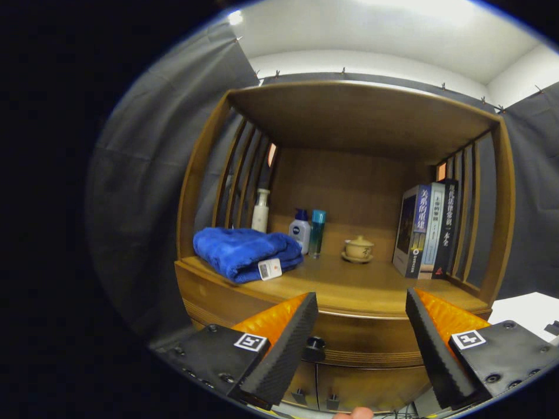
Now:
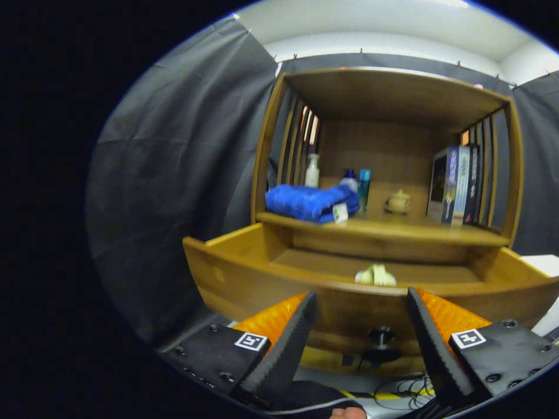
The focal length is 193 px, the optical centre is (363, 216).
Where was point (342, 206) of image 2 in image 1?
[273, 261]
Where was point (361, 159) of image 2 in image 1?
[319, 197]
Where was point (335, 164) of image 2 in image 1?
[288, 202]
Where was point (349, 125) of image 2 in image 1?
[310, 156]
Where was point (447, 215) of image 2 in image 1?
[413, 269]
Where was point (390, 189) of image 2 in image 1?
[350, 233]
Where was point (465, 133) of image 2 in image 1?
[441, 166]
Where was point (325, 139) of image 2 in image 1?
[281, 170]
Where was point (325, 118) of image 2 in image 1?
[283, 145]
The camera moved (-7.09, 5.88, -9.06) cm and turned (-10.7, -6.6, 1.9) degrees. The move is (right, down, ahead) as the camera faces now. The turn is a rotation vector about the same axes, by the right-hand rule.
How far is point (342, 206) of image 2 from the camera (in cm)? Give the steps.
Same point in image 1: (273, 261)
Lens distortion: too large to triangulate
Depth by eye ≈ 41.1 cm
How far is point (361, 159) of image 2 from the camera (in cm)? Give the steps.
Same point in image 1: (319, 197)
Lens distortion: too large to triangulate
Depth by eye ≈ 68.5 cm
